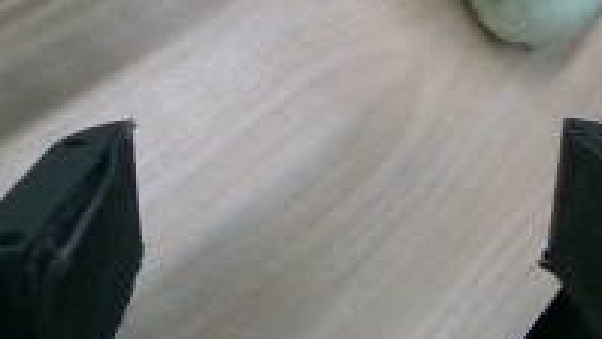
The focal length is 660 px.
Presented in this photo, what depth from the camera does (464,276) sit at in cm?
14.9

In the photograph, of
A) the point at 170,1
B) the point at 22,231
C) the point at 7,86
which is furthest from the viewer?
the point at 170,1

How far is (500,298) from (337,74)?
0.211 ft

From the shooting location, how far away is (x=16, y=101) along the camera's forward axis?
0.443ft

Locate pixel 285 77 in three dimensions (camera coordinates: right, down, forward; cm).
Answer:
(-0.4, -2.2, 15.7)

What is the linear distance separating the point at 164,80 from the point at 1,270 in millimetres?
87

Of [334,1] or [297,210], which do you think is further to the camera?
[334,1]

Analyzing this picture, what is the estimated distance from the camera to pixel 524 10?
0.535 ft

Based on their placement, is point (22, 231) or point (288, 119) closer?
point (22, 231)

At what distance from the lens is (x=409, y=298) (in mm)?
143

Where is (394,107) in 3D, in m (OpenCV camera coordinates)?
(0.023, -0.016, 0.163)

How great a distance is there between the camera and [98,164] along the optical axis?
8.6 centimetres

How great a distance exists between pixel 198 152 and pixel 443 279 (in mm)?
61

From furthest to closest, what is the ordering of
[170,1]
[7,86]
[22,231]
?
[170,1] → [7,86] → [22,231]

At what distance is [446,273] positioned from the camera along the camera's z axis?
5.83 inches

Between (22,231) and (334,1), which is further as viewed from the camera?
(334,1)

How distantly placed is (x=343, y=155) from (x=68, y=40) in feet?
0.220

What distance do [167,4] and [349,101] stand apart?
0.163ft

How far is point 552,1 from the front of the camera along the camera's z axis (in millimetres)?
164

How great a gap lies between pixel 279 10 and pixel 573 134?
9.1 cm

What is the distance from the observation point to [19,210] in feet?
0.237

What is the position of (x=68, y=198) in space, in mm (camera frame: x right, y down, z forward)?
(-27, 3, 77)

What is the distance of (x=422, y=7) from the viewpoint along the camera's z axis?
0.588 ft
